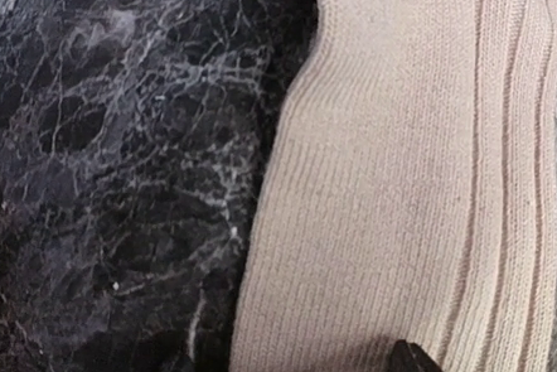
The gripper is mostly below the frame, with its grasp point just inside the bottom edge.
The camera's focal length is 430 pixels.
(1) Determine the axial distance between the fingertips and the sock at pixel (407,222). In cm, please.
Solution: Approx. 1.6 cm.
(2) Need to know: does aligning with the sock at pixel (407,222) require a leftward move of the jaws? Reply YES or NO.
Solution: NO
